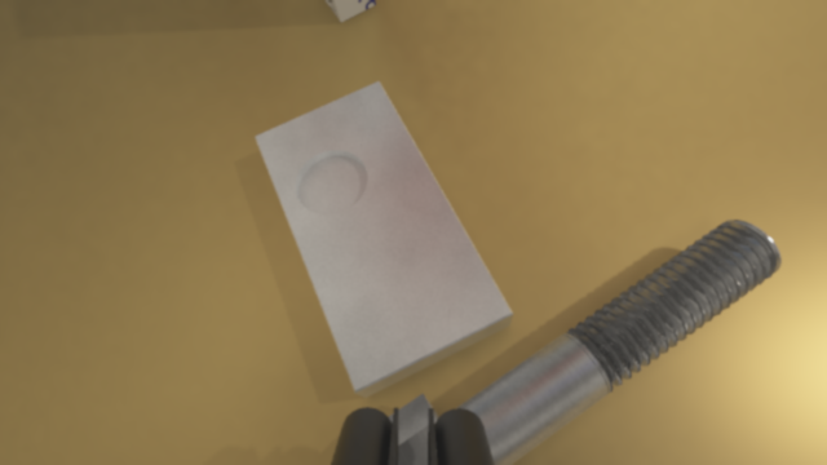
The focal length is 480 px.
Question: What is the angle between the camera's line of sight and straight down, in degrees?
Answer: 25

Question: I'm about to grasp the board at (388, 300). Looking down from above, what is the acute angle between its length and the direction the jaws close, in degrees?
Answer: 64

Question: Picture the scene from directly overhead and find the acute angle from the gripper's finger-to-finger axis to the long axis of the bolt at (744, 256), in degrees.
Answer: 33

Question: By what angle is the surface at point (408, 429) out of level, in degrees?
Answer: 59

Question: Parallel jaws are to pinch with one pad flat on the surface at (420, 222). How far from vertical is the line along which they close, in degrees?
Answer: 0

